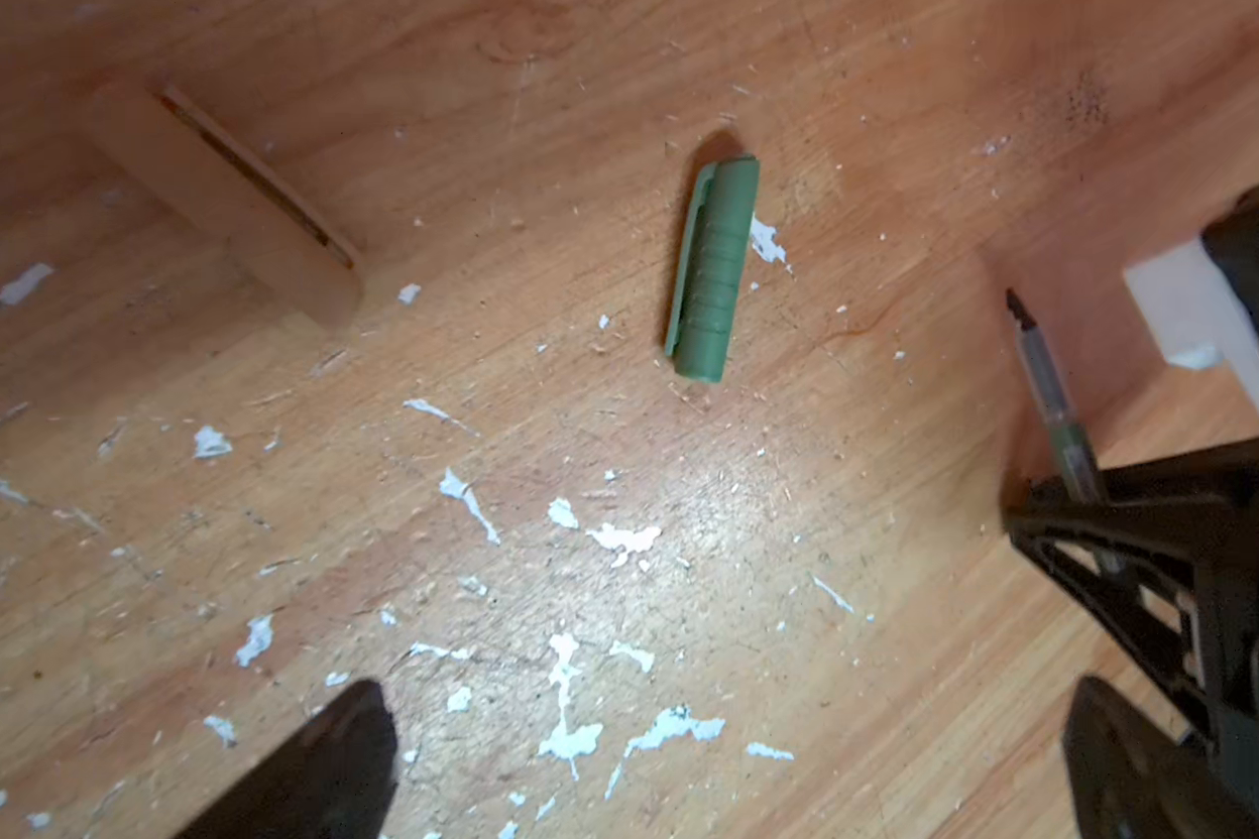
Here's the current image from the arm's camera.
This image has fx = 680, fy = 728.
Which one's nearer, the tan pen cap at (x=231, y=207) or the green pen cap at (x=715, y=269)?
The tan pen cap
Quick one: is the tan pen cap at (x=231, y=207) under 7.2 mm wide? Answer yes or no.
No
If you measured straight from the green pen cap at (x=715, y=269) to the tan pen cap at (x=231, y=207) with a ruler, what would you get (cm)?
Approx. 10.9 cm
